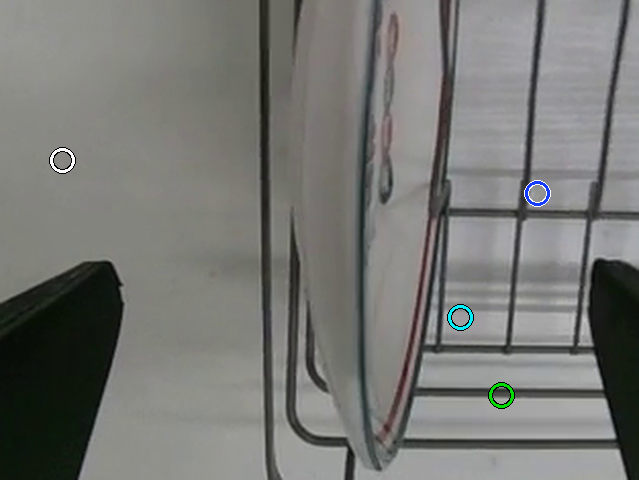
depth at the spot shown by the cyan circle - 35.8 centimeters
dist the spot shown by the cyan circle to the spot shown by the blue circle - 6.6 centimeters
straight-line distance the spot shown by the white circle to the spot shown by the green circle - 22.0 centimeters
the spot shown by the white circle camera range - 34.2 centimeters
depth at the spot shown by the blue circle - 33.9 centimeters
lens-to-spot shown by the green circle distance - 36.9 centimeters
